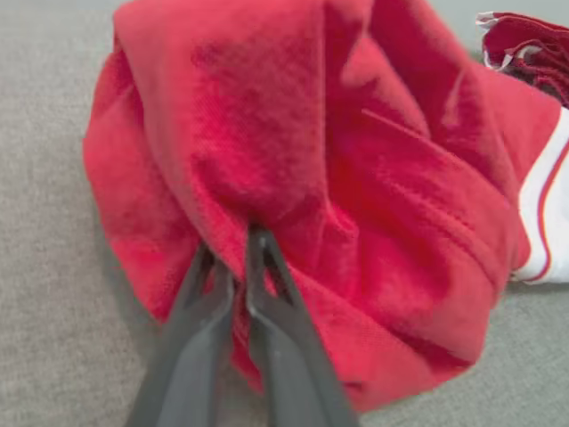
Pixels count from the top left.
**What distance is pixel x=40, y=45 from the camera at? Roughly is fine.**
24cm

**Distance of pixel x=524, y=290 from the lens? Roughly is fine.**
21cm

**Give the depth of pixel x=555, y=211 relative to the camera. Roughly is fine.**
22cm

